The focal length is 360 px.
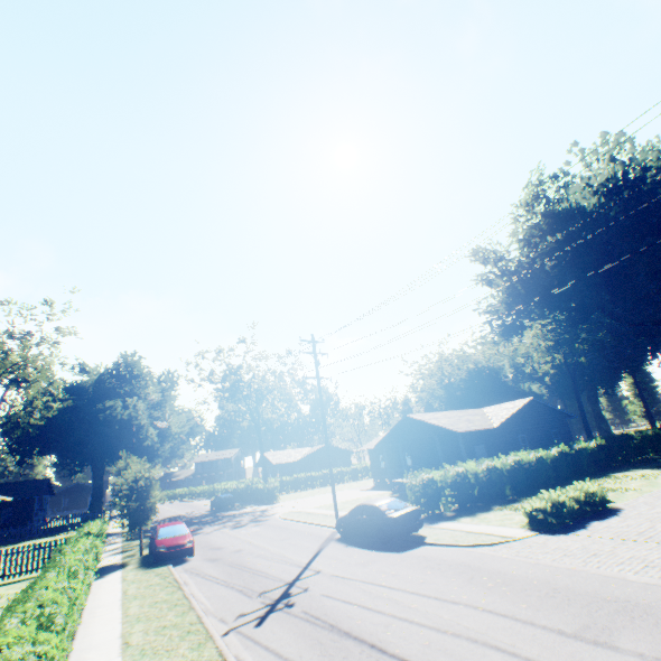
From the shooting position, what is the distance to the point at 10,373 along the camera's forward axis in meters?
40.7

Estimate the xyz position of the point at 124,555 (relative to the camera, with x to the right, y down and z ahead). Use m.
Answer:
(-12.28, 13.45, 20.81)

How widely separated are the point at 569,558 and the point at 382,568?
18.8ft

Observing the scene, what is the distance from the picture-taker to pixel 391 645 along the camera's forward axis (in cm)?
731

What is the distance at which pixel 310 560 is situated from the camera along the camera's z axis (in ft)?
47.6

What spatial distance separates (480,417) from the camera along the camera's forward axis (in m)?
33.4

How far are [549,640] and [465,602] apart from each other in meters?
2.36

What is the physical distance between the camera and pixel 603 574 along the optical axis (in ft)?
30.8

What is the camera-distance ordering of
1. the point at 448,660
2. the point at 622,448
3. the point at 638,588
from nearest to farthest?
the point at 448,660 → the point at 638,588 → the point at 622,448

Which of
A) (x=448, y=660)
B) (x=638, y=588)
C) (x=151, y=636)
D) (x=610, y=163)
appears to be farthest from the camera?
(x=610, y=163)

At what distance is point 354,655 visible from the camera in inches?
280

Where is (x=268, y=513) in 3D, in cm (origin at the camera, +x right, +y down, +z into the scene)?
(-555, 1632, 3133)

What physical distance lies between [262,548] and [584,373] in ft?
218

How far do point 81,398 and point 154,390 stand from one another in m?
12.4

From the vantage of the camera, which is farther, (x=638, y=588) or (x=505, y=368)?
(x=505, y=368)

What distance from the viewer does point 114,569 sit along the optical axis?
56.9ft

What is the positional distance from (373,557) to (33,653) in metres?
11.5

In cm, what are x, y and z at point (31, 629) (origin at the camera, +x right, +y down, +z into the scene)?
(-496, 497, 573)

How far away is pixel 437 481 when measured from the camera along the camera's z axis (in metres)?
21.5

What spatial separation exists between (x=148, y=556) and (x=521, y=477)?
23596 mm

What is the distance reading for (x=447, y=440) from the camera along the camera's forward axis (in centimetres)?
3574

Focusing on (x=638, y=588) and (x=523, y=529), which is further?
(x=523, y=529)

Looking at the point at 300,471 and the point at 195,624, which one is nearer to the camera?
the point at 195,624
